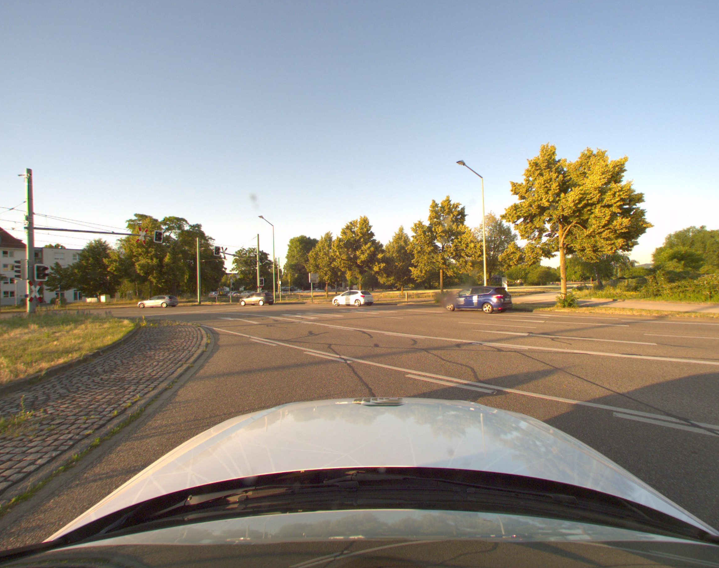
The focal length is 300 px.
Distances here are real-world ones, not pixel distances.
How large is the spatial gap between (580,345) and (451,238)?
19033 millimetres

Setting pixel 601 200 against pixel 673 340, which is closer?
pixel 673 340

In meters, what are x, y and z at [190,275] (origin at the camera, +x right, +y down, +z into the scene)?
(-31.27, -1.49, 57.74)

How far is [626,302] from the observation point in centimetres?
1969

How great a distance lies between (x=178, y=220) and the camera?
4894cm

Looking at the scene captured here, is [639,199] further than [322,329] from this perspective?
Yes

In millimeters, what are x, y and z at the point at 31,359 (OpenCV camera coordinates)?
(-6362, 1452, 6223)

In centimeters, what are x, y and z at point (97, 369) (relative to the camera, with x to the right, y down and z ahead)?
(-479, 154, 580)

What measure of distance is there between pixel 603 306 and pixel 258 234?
35.4 metres

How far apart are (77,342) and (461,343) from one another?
10.2 metres

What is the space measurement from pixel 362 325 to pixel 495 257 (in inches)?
851

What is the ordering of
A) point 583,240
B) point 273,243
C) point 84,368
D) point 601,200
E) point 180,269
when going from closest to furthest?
point 84,368 → point 601,200 → point 583,240 → point 273,243 → point 180,269

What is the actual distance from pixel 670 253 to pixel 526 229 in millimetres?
64127

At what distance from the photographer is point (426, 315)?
16813 millimetres

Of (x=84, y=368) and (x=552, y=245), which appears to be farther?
(x=552, y=245)

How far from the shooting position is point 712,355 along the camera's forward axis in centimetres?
606

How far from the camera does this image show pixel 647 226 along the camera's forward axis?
16.5 meters

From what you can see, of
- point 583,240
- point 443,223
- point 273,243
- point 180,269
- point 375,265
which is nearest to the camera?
point 583,240

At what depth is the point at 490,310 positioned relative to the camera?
16852mm

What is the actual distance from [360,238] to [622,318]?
2369cm

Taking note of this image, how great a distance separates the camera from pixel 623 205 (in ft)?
58.0

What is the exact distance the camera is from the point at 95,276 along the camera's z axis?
46.8 metres

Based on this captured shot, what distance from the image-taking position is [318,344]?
8.32 meters
